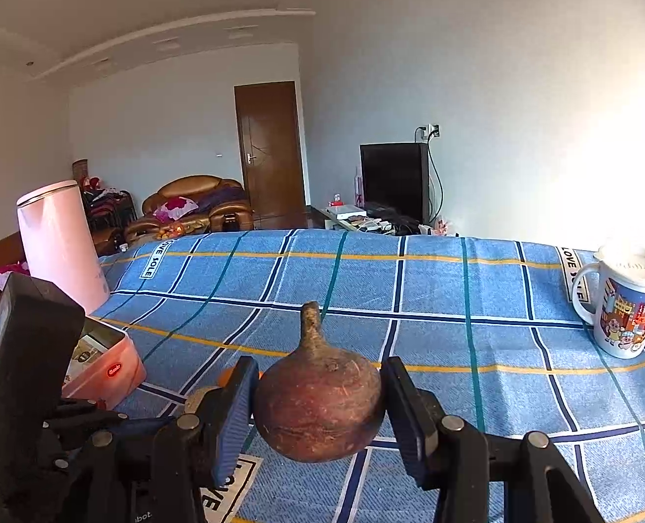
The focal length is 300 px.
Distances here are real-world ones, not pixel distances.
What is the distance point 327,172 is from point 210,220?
58.09 inches

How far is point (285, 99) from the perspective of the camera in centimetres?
405.5

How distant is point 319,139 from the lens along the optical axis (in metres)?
3.622

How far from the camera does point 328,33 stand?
258.3 centimetres

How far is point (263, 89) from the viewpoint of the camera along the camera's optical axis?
12.795ft

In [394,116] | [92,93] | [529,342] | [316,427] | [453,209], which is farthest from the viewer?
[92,93]

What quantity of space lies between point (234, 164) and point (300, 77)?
165.8 centimetres

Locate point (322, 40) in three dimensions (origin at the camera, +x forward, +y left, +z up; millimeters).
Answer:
(2804, -9, 2554)

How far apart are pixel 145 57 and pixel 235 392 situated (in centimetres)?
479.3

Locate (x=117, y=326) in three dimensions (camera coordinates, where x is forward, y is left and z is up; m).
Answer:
(0.327, 0.272, -0.081)

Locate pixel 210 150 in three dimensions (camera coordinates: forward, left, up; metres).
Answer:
(3.917, 1.582, 1.603)

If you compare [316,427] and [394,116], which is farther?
[394,116]

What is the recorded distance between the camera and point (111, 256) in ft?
1.764

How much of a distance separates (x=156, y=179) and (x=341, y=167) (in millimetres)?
2652

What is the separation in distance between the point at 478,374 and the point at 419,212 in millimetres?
1448

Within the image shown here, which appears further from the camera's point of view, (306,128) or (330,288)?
(306,128)

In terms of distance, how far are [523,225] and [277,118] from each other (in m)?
3.923

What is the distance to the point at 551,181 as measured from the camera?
89.8cm

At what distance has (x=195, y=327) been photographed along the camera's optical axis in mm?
320

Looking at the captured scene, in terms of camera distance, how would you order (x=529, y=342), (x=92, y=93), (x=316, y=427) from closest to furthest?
(x=316, y=427), (x=529, y=342), (x=92, y=93)

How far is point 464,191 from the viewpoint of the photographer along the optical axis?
1.412m

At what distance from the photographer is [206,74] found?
3533 mm

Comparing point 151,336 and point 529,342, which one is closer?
point 529,342
